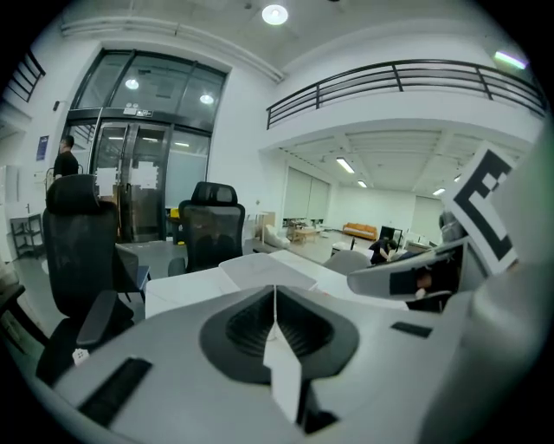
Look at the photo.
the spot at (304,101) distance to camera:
213 cm.
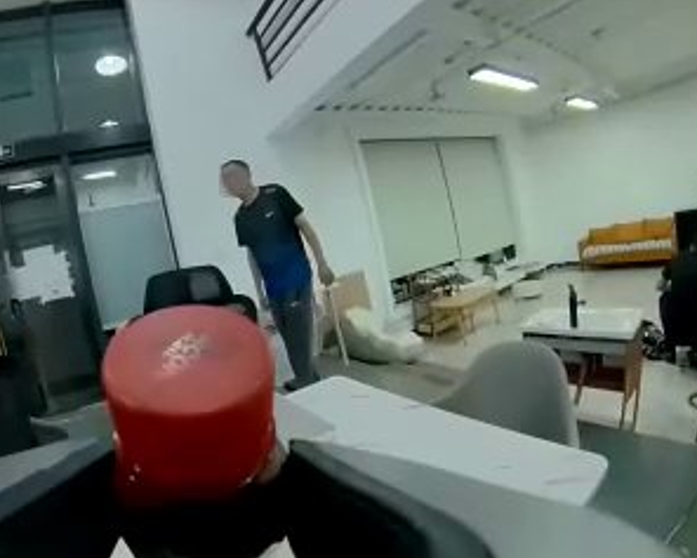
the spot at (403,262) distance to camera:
482 cm.
